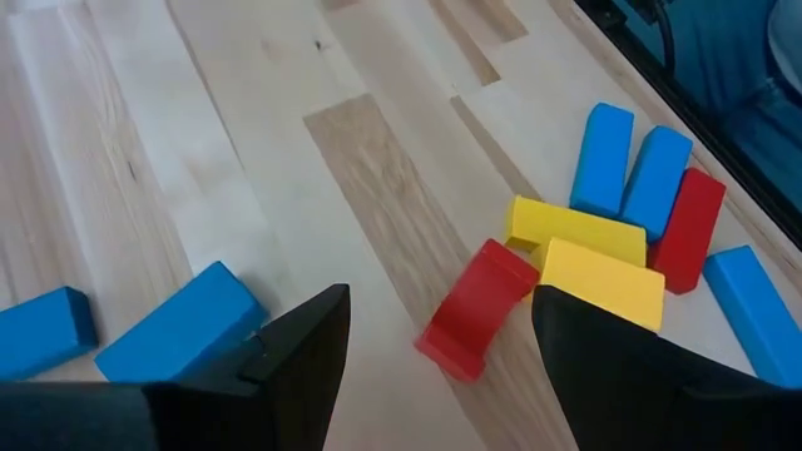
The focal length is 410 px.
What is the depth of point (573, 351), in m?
0.08
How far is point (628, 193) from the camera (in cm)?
23.4
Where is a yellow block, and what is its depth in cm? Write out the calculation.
Position in the image: (541, 221)
Opposite edges: (507, 219), (646, 255)
Size in the image = √((646 − 507)² + (255 − 219)²) = 144 px
Real size ≈ 7.7 cm
Depth = focal length × real size / size in the image = 410 × 7.7 / 144 = 21.9 cm
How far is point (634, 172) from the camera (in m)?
0.24
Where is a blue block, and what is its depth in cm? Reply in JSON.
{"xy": [753, 306], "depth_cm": 21.3}
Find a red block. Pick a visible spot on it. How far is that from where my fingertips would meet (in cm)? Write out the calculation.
Where the fingertips would meet: pixel (442, 300), depth ≈ 11.0 cm
Red block: pixel (499, 277), depth ≈ 19.7 cm
Ahead = object depth − fingertip depth = 19.7 − 11.0 = 8.7 cm
Right of the fingertips ≈ 3.6 cm
Down from the fingertips ≈ 0.4 cm
Total distance = √(ahead² + right² + down²) = √(8.7² + 3.6² + 0.4²) = 9.4 cm
